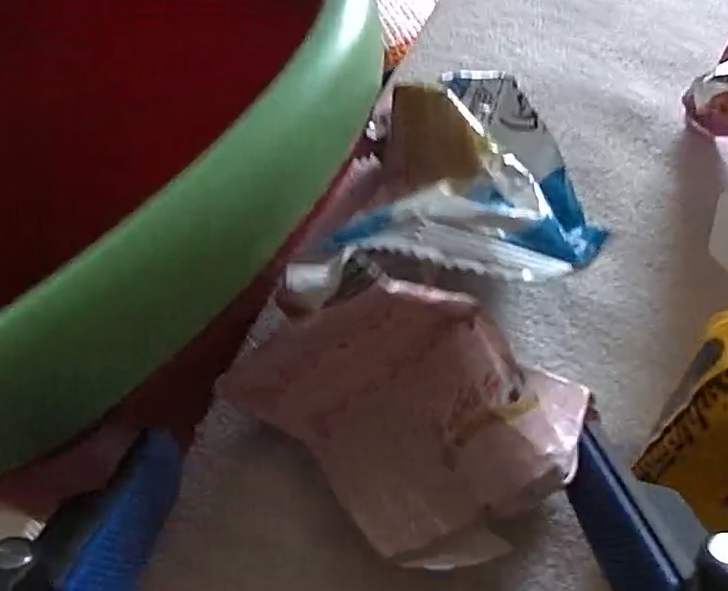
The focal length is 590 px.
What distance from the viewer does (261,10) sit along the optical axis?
0.179 meters

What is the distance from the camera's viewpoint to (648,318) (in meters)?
0.145

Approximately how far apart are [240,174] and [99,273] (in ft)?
0.087

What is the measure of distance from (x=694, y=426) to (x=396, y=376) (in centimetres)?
6.0

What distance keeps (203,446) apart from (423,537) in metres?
0.054

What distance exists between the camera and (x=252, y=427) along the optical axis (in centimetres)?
12.9

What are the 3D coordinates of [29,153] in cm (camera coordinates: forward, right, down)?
(22.1, -14.6, -6.1)

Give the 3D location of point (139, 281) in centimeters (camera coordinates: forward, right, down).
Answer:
(7.7, -3.1, -0.2)

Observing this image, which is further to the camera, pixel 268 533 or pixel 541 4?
pixel 541 4

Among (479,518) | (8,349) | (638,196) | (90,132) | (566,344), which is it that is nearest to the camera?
(8,349)

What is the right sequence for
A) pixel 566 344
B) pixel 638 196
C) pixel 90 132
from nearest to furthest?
pixel 566 344 → pixel 638 196 → pixel 90 132

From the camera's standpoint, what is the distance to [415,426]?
4.21 inches

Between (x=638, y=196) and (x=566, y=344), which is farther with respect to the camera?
(x=638, y=196)

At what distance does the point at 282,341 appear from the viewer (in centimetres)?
11.6

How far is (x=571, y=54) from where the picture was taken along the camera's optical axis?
0.205m

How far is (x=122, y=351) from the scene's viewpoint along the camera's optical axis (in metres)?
0.078

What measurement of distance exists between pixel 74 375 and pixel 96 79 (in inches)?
7.17

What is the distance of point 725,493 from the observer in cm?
10.3

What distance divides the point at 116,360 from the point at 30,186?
199 mm

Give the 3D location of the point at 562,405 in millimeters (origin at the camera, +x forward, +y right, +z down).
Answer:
(102, 36, 20)

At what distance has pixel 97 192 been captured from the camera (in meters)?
0.242

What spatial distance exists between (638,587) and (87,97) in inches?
9.61

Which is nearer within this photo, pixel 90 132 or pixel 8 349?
pixel 8 349
